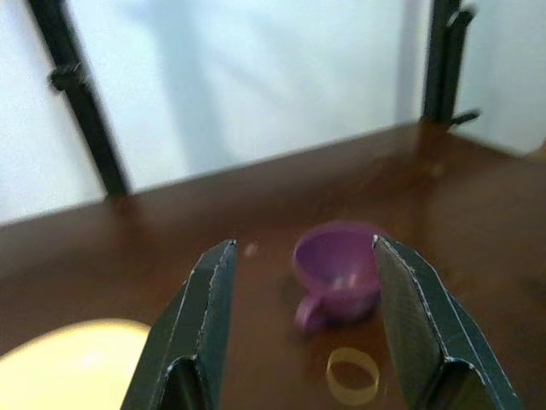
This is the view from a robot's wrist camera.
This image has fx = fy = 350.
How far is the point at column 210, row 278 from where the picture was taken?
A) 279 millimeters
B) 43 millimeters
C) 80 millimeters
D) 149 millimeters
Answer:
C)
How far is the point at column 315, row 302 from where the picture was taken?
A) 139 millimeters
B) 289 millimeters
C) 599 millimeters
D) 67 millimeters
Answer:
B)
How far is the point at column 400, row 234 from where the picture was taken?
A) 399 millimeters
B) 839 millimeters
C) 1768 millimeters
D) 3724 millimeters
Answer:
A)
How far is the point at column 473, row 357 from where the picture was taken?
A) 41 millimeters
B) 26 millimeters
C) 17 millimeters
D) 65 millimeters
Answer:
D)
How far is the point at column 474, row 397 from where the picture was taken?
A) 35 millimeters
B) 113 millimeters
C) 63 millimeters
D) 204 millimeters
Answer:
C)
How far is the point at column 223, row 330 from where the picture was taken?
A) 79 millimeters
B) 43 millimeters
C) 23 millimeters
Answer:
A)
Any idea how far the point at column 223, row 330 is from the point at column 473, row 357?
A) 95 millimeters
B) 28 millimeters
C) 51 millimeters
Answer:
C)
